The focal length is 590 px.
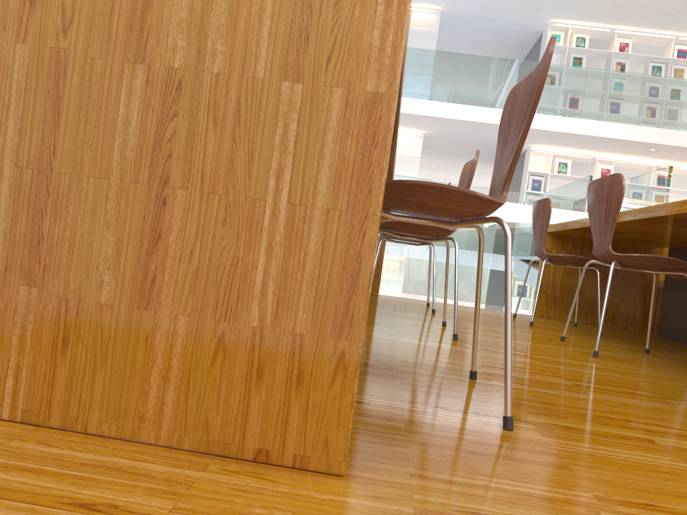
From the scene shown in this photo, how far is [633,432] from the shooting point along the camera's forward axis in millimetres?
1122

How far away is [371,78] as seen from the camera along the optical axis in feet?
2.29

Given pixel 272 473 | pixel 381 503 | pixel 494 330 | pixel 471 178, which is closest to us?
pixel 381 503

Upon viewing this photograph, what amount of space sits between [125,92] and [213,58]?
0.11m

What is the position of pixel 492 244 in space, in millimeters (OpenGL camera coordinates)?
(989, 87, -3959)

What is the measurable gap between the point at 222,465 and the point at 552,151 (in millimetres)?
9632

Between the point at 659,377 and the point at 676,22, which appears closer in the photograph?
the point at 659,377

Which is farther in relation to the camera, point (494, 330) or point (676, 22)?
point (676, 22)

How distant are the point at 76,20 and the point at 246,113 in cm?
24

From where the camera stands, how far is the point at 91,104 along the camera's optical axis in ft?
2.36

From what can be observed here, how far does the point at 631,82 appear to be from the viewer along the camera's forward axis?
8.46 meters

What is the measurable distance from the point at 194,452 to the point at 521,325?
8.63 feet

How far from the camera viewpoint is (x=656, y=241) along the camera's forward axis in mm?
3429

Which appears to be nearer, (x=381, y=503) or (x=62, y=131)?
(x=381, y=503)

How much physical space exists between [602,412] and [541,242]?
84.9 inches

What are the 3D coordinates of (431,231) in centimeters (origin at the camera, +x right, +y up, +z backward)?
(32, 10, -216)

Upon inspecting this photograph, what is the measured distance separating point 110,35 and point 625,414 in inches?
47.3

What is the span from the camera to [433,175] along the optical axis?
546 inches

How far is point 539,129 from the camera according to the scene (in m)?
8.48

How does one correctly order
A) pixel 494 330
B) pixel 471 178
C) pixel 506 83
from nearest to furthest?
1. pixel 471 178
2. pixel 494 330
3. pixel 506 83

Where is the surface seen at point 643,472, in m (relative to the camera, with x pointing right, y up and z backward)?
(0.45, -0.32, -0.88)

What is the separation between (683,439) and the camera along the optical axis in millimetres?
1119

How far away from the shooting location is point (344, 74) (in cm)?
70
